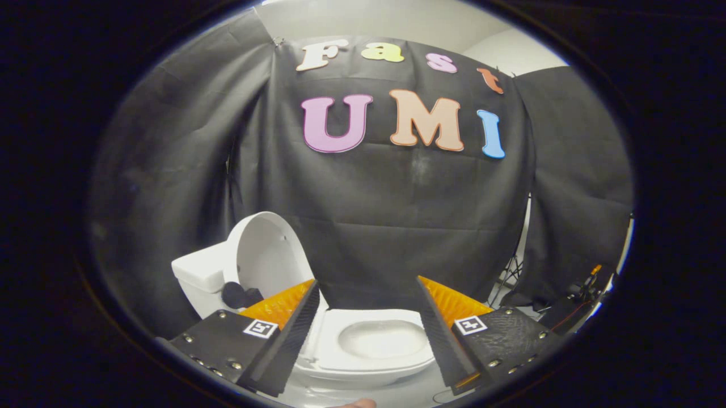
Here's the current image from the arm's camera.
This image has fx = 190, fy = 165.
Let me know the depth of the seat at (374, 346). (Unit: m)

0.402 m

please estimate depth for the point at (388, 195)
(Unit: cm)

75.3 cm

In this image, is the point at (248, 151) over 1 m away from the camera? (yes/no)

No

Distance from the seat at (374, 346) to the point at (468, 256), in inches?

24.9 in

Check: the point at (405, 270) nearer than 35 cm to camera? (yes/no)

No

